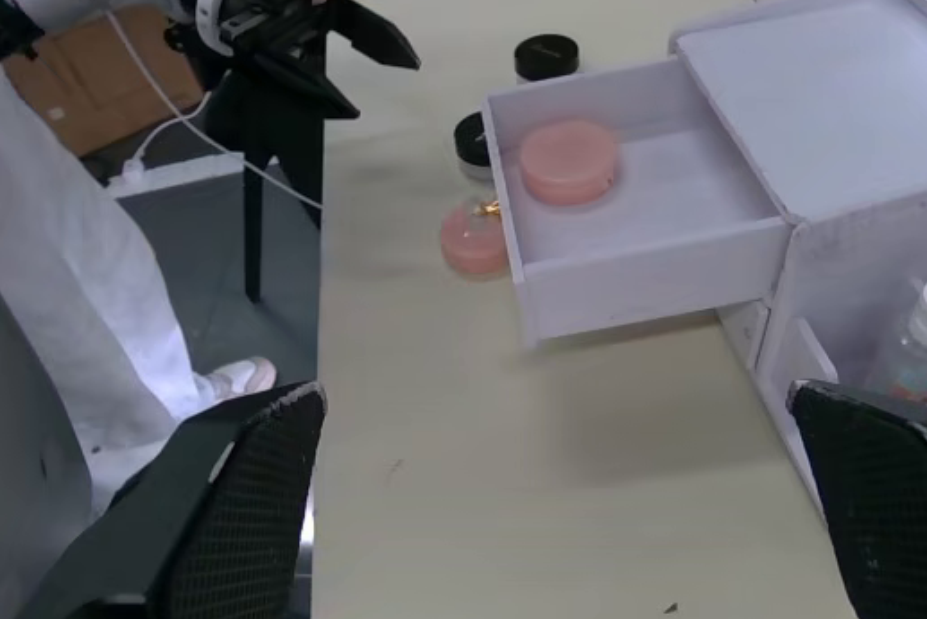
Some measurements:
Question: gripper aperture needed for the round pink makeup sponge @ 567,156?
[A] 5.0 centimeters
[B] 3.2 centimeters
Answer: A

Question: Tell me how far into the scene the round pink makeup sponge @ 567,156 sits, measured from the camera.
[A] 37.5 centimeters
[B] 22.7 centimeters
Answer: A

